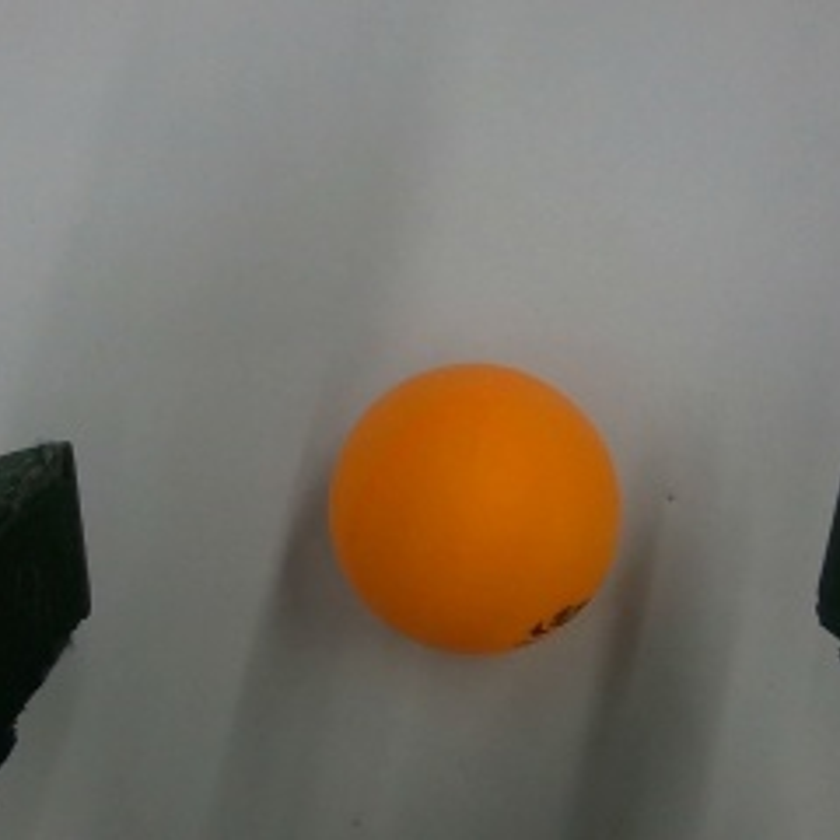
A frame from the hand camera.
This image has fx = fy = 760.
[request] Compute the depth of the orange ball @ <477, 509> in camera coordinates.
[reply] 3.7 in or so.
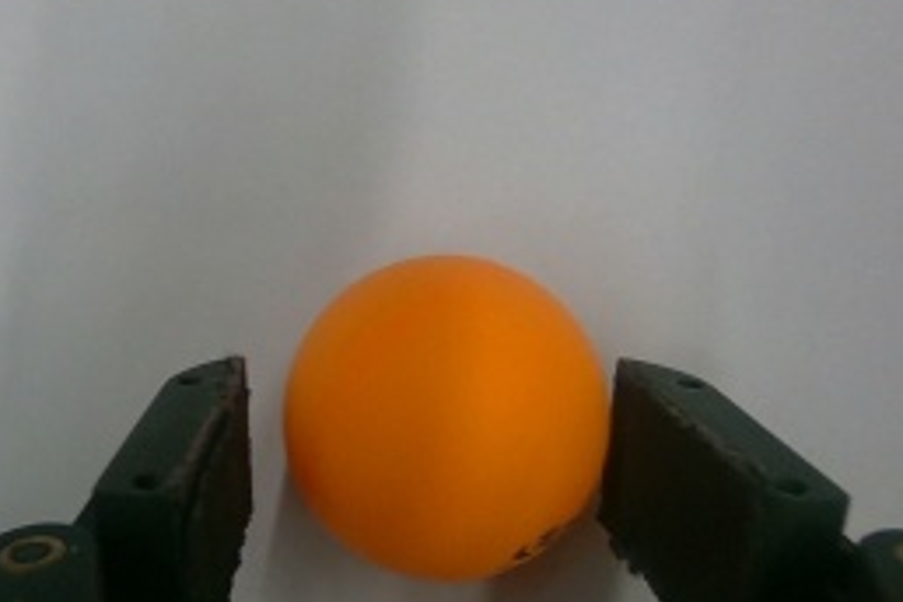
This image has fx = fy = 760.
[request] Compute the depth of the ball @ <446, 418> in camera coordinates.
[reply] 2.9 in or so.
